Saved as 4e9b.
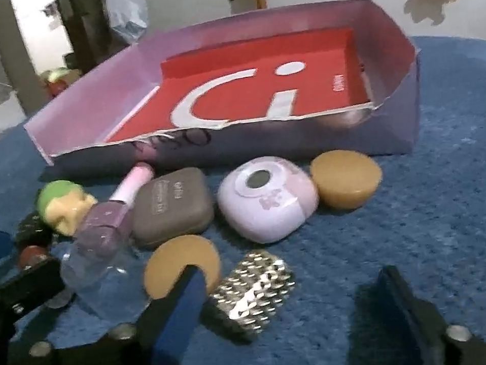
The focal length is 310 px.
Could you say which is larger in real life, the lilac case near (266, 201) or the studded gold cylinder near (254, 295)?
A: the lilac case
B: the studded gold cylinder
A

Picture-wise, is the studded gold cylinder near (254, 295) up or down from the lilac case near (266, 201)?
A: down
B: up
A

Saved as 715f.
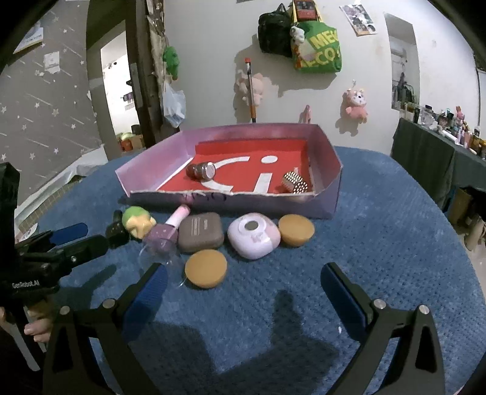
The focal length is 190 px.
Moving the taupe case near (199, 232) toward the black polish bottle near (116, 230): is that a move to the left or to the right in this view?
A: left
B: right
A

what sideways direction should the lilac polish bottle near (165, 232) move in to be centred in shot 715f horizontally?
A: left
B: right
B

